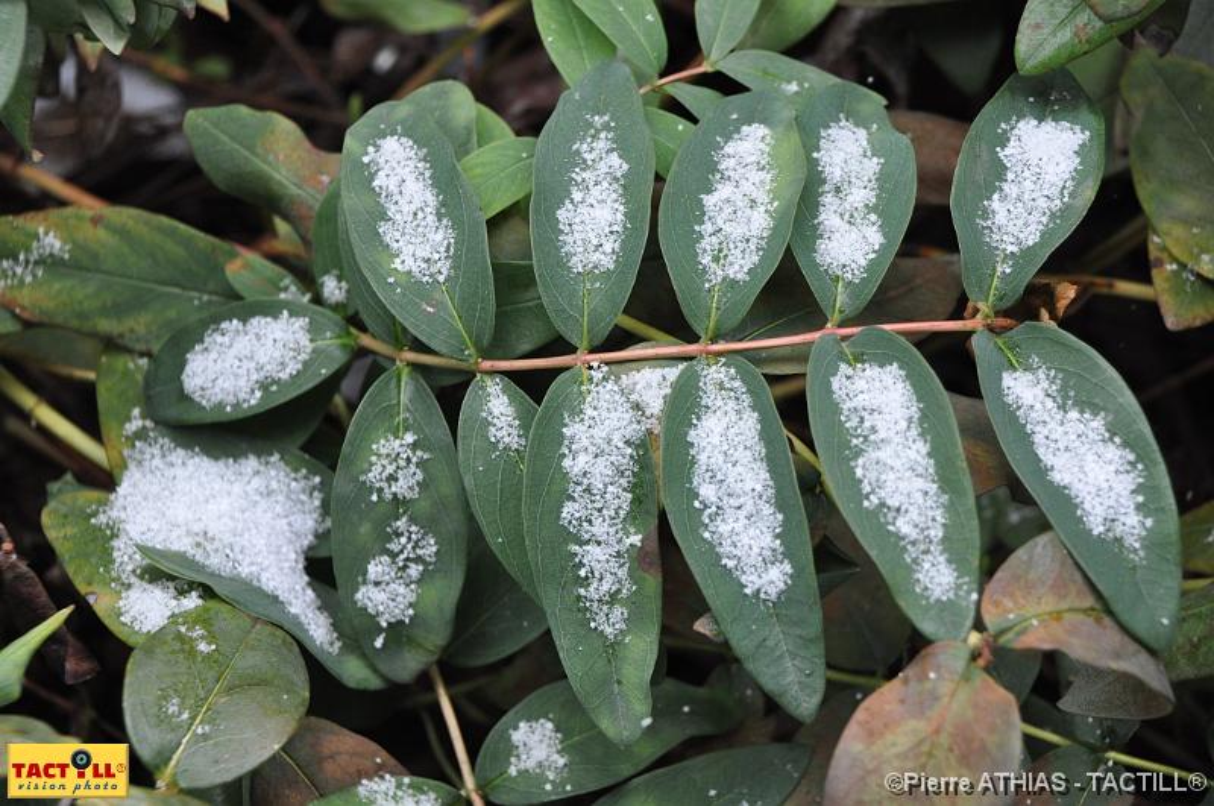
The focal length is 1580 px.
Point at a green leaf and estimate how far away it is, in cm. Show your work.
Pixel: (597, 544)
Opposite edges: (575, 368), (621, 744)
Size in the image = sqrt((621 - 575)^2 + (744 - 368)^2) = 379 px
True size: about 5.1 cm
Distance = focal length * true size / size in the image = 1580 * 5.1 / 379 = 21.3 cm
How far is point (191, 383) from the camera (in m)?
0.235
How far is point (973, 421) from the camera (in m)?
0.229
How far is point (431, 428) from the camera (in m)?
0.223
